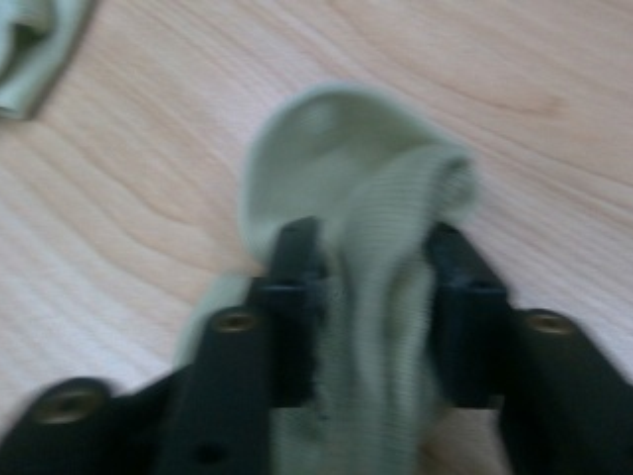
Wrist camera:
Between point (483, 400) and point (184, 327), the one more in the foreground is point (483, 400).
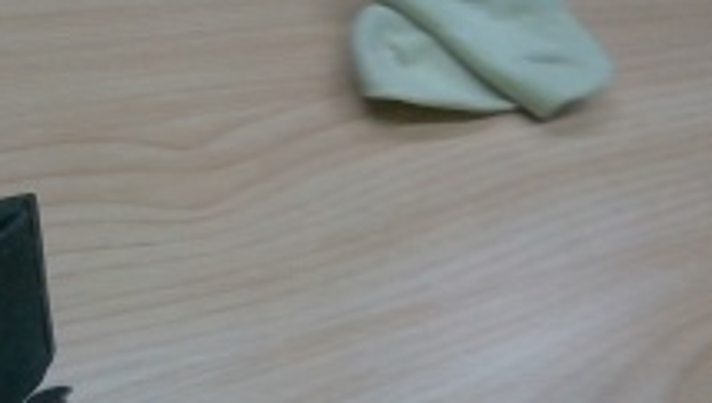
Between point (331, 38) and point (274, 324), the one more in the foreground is point (274, 324).
